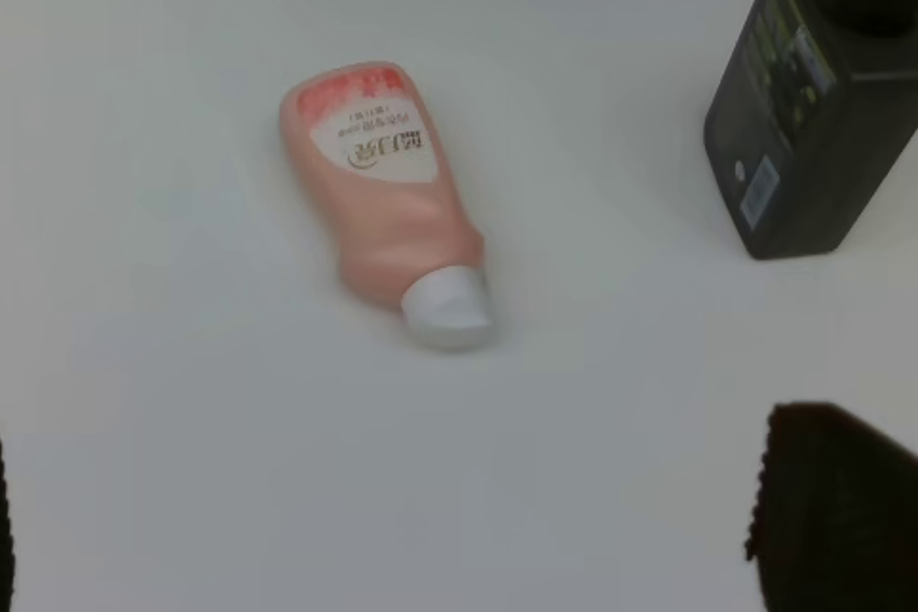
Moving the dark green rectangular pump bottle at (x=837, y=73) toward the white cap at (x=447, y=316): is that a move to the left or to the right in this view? left
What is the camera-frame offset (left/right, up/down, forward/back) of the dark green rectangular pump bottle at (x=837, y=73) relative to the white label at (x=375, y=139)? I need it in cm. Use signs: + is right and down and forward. (+13.5, -1.8, -6.9)
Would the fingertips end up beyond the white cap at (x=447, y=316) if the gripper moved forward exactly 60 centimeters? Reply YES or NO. YES
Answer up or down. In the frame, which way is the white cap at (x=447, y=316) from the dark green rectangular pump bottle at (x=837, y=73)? down
